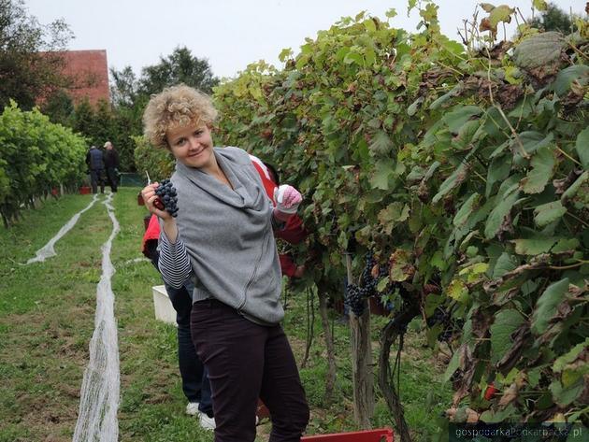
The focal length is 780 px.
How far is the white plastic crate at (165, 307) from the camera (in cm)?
625.8
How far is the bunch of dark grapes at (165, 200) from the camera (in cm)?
251.6
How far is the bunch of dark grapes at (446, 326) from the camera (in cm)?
267.0
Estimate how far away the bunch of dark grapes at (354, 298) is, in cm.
336.1
